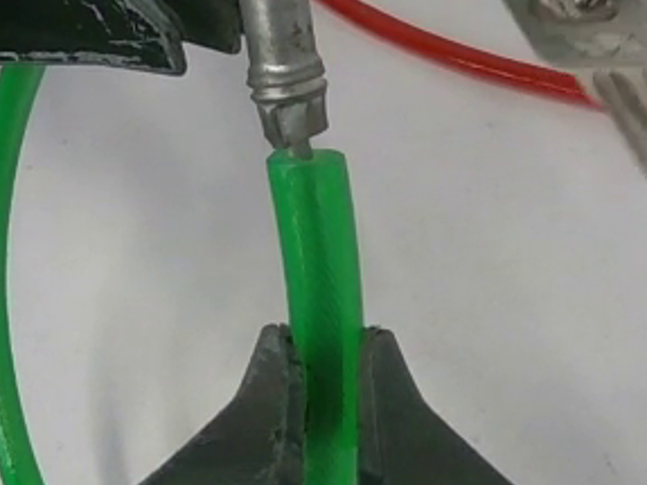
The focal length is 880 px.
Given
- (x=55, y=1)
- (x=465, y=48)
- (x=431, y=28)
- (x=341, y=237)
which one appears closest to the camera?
(x=341, y=237)

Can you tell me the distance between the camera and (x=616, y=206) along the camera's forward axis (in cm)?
37.8

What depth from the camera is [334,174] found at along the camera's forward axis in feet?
0.420

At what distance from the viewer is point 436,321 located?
37.3 cm

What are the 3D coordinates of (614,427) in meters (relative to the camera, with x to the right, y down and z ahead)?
(0.110, 0.070, 0.329)

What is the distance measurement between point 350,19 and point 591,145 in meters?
0.154

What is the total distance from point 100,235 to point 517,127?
0.214 m

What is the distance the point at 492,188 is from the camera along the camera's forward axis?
40.0cm

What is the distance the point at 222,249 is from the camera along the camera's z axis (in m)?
0.424

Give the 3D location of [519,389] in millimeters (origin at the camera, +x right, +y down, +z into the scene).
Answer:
(78, 58, 347)

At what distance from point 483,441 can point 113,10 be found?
22.1 centimetres

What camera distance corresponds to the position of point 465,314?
14.59 inches

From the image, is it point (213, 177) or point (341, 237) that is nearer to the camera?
point (341, 237)

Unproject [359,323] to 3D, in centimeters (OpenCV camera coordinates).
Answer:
(0.6, 1.3, 13.7)

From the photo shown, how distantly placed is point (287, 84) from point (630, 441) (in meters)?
0.255

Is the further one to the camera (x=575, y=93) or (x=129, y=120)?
(x=129, y=120)

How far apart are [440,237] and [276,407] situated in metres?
0.295

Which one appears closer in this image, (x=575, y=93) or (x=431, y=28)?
(x=575, y=93)

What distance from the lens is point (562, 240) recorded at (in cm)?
37.6

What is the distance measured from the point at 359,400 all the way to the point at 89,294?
0.341m

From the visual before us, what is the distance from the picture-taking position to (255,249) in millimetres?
418

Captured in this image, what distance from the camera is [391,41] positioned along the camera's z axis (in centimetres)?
46.2

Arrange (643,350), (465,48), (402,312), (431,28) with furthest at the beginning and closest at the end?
(431,28)
(465,48)
(402,312)
(643,350)
